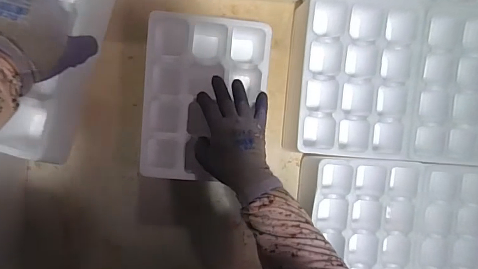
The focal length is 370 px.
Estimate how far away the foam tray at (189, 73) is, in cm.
59.8
